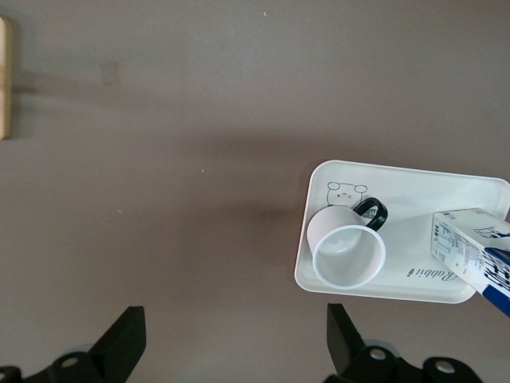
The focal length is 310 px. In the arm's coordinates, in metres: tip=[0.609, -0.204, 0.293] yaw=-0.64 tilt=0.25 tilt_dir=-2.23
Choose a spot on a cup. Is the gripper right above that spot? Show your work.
Cup: at (348, 250)
Spot straight below the gripper: (250, 168)
Error right in the image ≈ 0.151 m
Error up in the image ≈ -0.134 m
Image right, in the arm's axes = (cos(yaw), sin(yaw)) = (cos(-0.64), sin(-0.64)) = (0.802, -0.597)
Image up, in the arm's axes = (-sin(yaw), cos(yaw)) = (0.597, 0.802)
Move = error right × image right + error up × image up = 0.151 × (0.802, -0.597) + (-0.134) × (0.597, 0.802) = (0.041, -0.198) m
Target = tip + move = (0.609, -0.204) + (0.041, -0.198) = (0.650, -0.402) m
Length of the move = √(0.041² + (-0.198)²) = 0.202 m
Lined up (within 0.02 m)? 0.202 ≥ 0.02, so no
